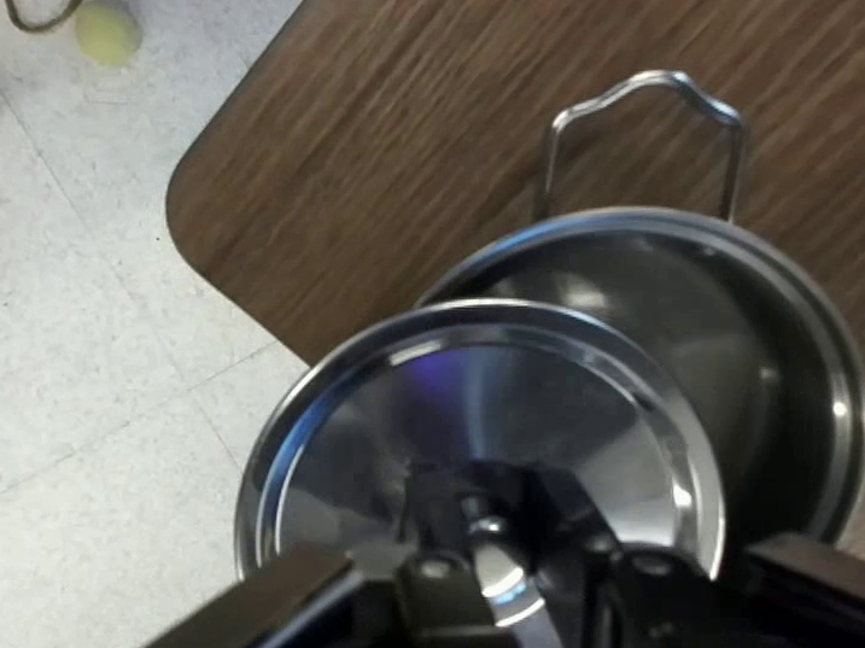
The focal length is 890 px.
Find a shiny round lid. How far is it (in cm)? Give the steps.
Location: (484, 378)
Edge pixels: (260, 437), (704, 435)
Apparent span = √((704 - 260)² + (437 - 435)²) = 444 px
Physical span ≈ 8.8 cm
Depth = focal length · physical span / apparent span = 890 · 8.8 / 444 = 17.6 cm
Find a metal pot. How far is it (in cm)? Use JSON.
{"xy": [667, 273], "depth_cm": 18.4}
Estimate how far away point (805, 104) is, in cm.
17.7
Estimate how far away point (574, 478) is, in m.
0.162
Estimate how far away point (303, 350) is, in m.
0.201
